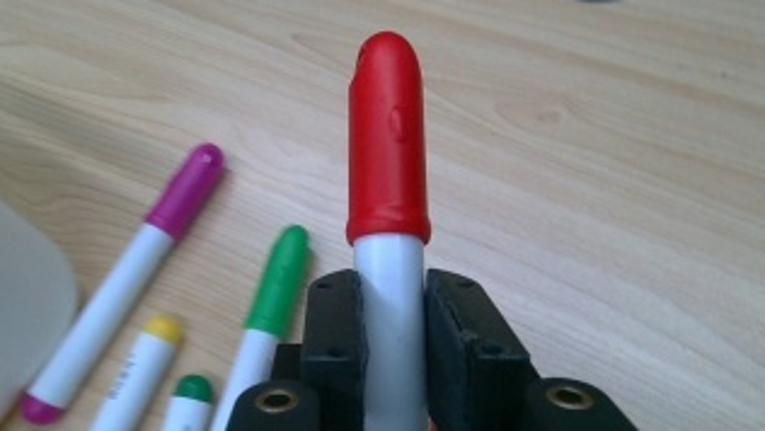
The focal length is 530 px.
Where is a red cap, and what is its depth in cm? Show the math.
Location: (386, 105)
Opposite edges: (349, 138), (421, 136)
Apparent size = sqrt((421 - 349)^2 + (138 - 136)^2) = 72 px
Physical size ≈ 1.6 cm
Depth = focal length * physical size / apparent size = 530 * 1.6 / 72 = 11.8 cm
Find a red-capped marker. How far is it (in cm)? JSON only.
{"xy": [386, 228], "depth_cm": 10.1}
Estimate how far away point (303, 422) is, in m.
0.065
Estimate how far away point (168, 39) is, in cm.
28.8
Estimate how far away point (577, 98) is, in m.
0.235
